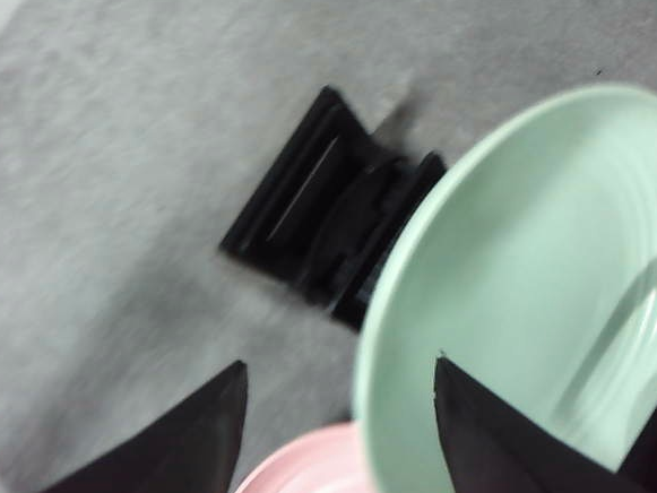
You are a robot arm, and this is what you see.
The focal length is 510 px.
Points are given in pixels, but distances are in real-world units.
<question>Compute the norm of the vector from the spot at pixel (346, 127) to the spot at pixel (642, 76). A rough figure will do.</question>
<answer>0.19 m</answer>
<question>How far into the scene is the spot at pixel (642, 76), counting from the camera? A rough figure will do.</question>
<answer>0.31 m</answer>
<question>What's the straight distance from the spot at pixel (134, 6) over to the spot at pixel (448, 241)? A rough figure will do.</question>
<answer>0.45 m</answer>
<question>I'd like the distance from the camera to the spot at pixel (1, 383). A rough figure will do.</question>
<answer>0.44 m</answer>
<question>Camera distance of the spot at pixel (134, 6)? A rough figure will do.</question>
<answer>0.51 m</answer>
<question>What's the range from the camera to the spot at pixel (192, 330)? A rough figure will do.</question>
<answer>0.39 m</answer>
